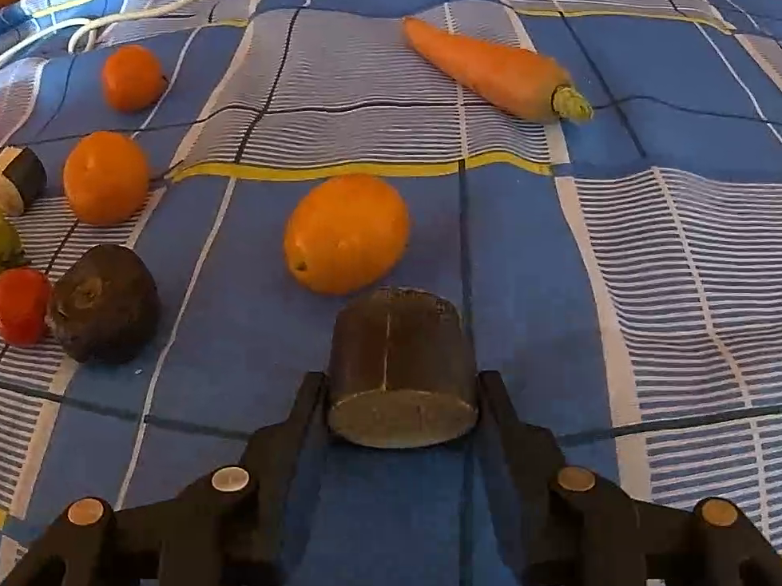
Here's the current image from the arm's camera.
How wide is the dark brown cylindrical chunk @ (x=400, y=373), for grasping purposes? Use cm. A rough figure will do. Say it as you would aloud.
three centimetres
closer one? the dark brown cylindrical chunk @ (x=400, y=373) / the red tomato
the dark brown cylindrical chunk
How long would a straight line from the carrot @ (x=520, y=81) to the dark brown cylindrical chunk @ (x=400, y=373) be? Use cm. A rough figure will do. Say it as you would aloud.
fourteen centimetres
